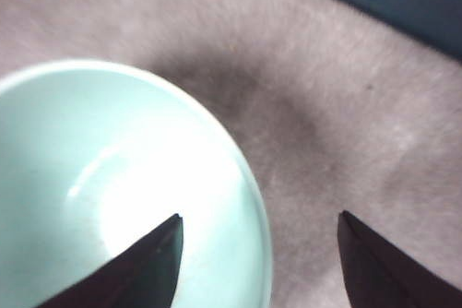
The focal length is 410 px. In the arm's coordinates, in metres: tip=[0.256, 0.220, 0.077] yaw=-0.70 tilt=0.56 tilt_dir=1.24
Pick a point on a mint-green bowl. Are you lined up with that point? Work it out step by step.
Mint-green bowl: pixel (82, 151)
Spot straight below the gripper: (286, 216)
Gap right in the image ≈ -0.080 m
Gap up in the image ≈ 0.025 m
Image right, in the arm's axes = (cos(yaw), sin(yaw)) = (cos(-0.70), sin(-0.70)) = (0.765, -0.644)
Image up, in the arm's axes = (-sin(yaw), cos(yaw)) = (0.644, 0.765)
Move = gap right × image right + gap up × image up = -0.080 × (0.765, -0.644) + 0.025 × (0.644, 0.765) = (-0.045, 0.071) m
Goal = tip + move = (0.256, 0.220) + (-0.045, 0.071) = (0.211, 0.291) m
Distance to move = √((-0.045)² + 0.071²) = 0.084 m
Lined up (within 0.02 m)? 0.084 ≥ 0.02, so no
